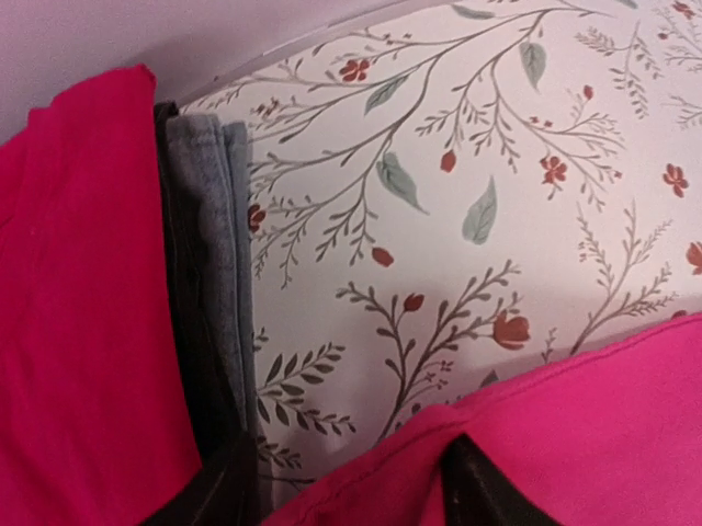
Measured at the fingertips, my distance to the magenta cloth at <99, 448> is 0.08 m.
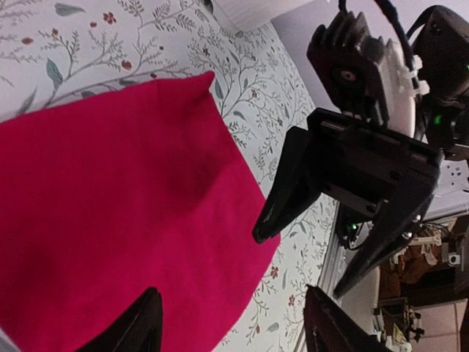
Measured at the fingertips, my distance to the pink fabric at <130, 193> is 0.11 m.
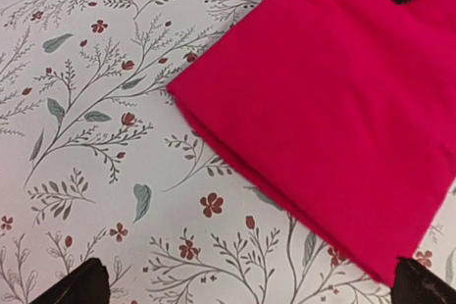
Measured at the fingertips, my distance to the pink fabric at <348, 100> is 0.18 m.
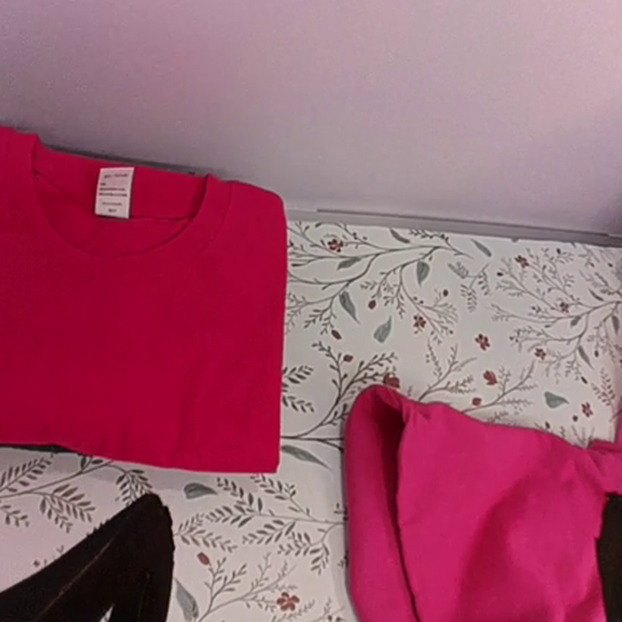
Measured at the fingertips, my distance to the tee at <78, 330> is 0.25 m.
